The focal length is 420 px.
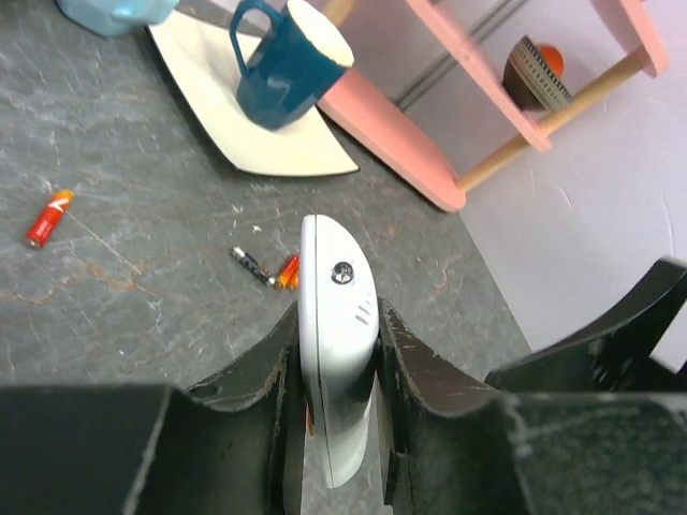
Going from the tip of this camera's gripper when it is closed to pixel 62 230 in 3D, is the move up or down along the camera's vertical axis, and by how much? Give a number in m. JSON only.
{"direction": "up", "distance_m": 0.037}

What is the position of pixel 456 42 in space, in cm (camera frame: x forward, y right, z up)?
(50.7, 12.9, 26.3)

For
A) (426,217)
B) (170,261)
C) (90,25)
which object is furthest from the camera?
(426,217)

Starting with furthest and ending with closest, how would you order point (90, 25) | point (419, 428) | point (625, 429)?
1. point (90, 25)
2. point (419, 428)
3. point (625, 429)

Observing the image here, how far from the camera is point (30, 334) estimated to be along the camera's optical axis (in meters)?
0.220

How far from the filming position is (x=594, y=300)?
26.76 inches

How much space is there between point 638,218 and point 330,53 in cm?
54.4

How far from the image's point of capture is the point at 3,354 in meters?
0.208

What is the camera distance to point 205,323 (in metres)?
0.297

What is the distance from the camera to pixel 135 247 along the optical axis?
28.9cm

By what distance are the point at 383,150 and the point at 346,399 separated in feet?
1.794

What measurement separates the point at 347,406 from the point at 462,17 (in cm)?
90.2

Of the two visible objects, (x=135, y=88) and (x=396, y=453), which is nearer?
(x=396, y=453)

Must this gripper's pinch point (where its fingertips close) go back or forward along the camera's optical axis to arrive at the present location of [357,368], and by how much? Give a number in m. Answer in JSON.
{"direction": "back", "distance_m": 0.048}

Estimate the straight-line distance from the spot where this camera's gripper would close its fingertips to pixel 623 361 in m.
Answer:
0.160

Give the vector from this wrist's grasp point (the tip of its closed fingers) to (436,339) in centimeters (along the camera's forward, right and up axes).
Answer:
(35.7, 10.6, -7.8)

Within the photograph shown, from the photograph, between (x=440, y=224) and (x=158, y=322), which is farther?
(x=440, y=224)

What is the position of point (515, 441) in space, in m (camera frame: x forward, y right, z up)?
(0.037, 0.015, -0.016)

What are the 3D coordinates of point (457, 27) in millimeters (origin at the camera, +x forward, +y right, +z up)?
(590, 152, 327)

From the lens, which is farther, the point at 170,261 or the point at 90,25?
the point at 90,25

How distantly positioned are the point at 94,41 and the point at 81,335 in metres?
0.270

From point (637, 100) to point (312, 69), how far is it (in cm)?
54.4

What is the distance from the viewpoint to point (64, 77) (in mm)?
317

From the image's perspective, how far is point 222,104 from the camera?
425mm

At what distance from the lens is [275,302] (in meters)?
0.354

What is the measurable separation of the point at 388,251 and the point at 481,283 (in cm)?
24.0

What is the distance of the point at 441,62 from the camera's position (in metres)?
0.848
